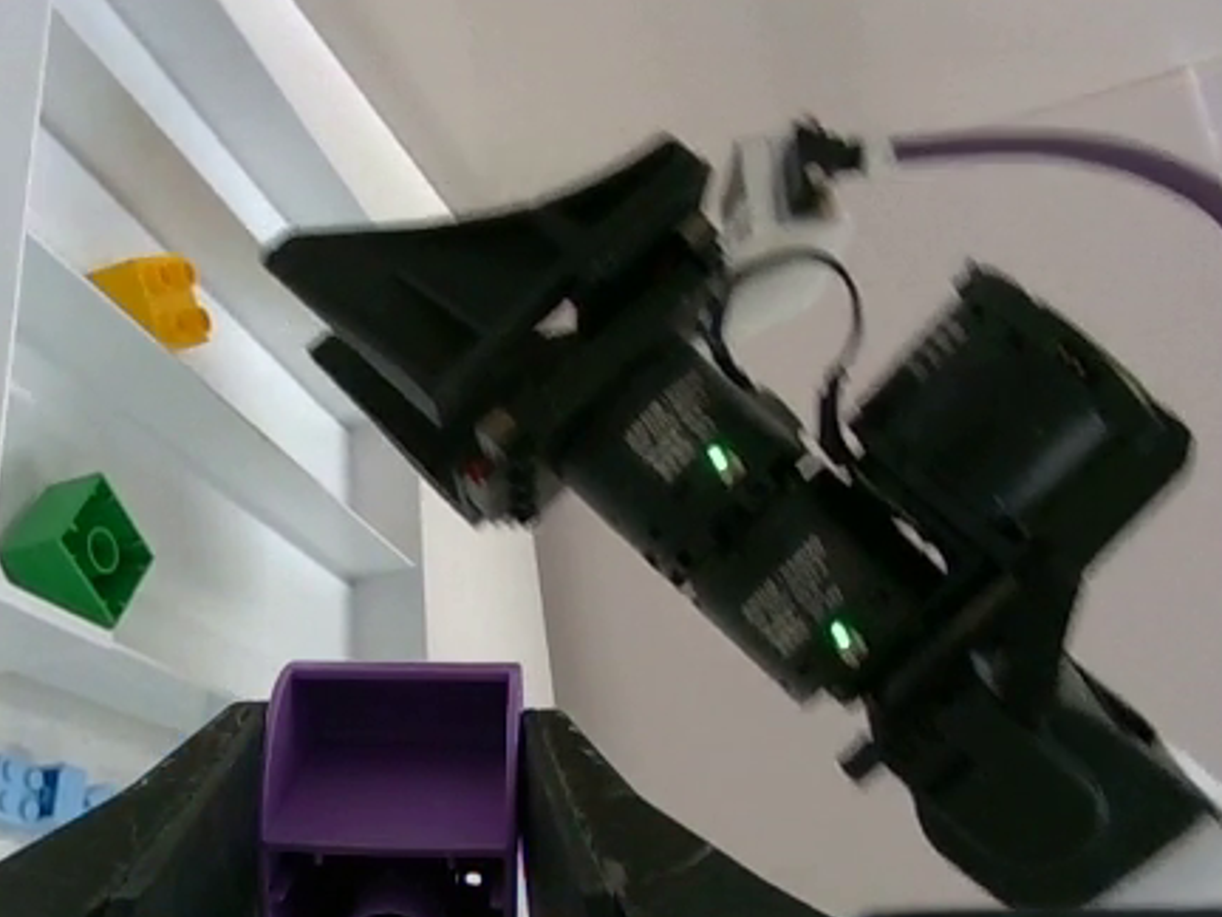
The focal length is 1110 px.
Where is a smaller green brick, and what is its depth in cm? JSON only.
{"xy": [74, 550], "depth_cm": 29.8}
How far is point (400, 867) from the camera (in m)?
0.14
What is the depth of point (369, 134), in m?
0.65
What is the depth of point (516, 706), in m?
0.15
